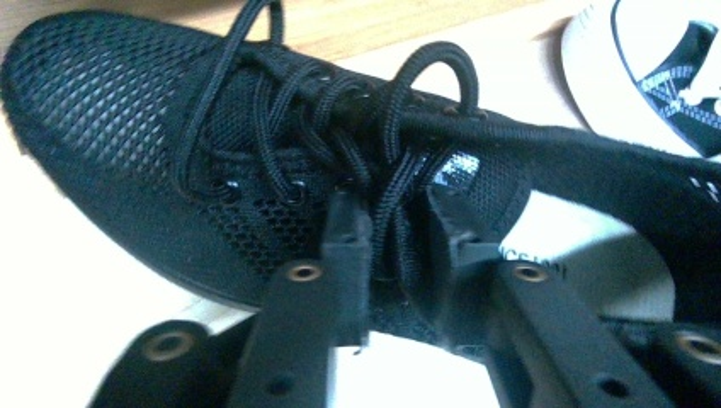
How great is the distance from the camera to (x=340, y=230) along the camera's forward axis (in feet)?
0.277

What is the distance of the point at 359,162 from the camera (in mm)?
111

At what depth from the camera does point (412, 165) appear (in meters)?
0.108

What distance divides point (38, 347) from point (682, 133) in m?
0.321

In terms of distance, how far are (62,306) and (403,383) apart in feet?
0.489

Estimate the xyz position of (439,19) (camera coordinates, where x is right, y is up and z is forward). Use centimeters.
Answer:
(5.0, 11.7, 23.1)

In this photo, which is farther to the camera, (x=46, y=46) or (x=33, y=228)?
(x=33, y=228)

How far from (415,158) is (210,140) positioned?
72mm

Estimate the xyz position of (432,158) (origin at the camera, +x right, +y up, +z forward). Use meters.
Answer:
(0.022, 0.014, 0.113)

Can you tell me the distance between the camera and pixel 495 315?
0.247ft

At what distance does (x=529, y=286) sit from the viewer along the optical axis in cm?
6.8

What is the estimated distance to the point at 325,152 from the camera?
0.118 meters

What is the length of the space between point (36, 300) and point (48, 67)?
9.5 centimetres

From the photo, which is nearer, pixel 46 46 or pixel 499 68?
pixel 46 46

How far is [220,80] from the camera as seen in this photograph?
0.422ft

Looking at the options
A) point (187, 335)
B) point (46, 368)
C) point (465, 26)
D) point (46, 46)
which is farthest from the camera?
point (465, 26)

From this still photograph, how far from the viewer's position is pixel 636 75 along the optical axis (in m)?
0.199
